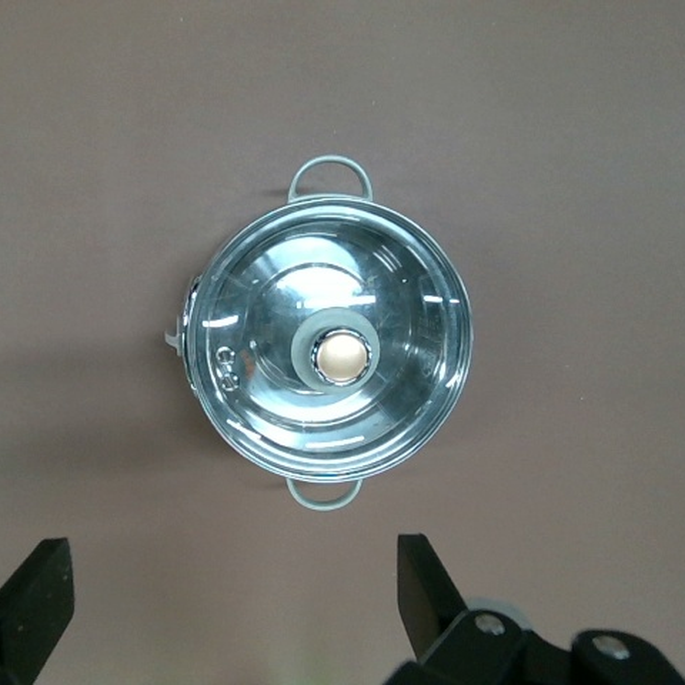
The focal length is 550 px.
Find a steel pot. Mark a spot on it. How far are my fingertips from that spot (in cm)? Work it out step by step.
Where the fingertips would meet: pixel (235, 545), depth ≈ 16.4 cm
Steel pot: pixel (320, 341), depth ≈ 41.8 cm
Forward = object depth − fingertip depth = 41.8 − 16.4 = 25.4 cm
Right of the fingertips ≈ 4.7 cm
Down from the fingertips ≈ -6.2 cm
Straight-line distance = √(forward² + right² + down²) = √(25.4² + 4.7² + (-6.2)²) = 26.6 cm
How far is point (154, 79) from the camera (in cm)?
54.8
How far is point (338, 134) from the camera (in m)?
0.566
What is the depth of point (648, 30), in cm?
56.6
